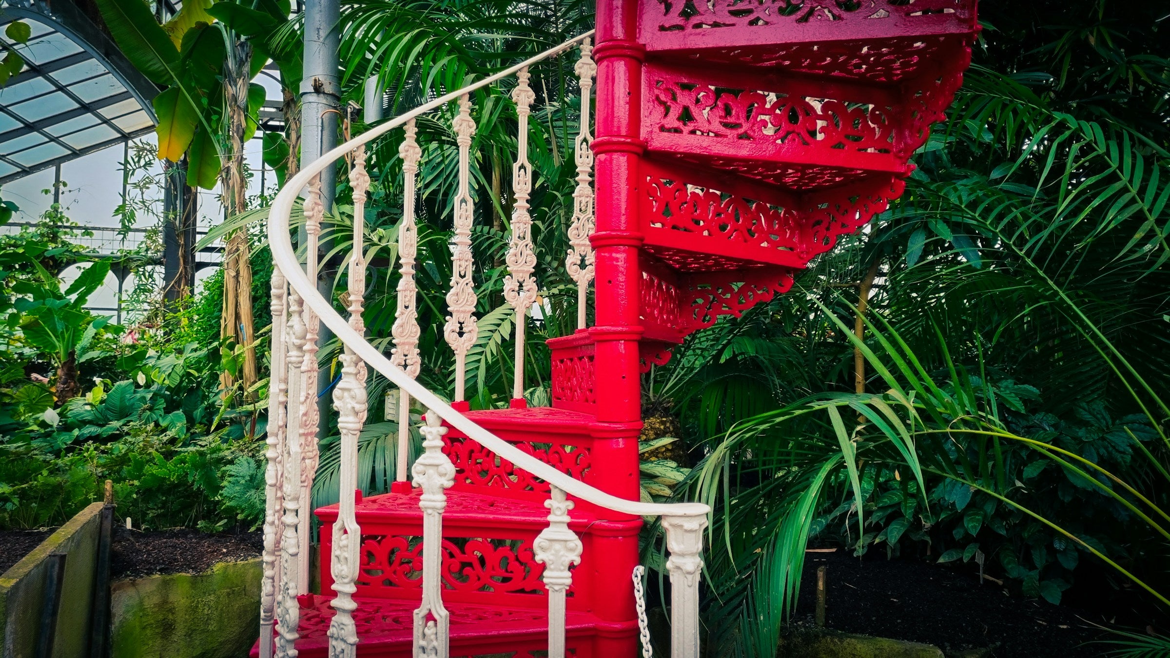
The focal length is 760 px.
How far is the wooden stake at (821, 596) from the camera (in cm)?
239.8
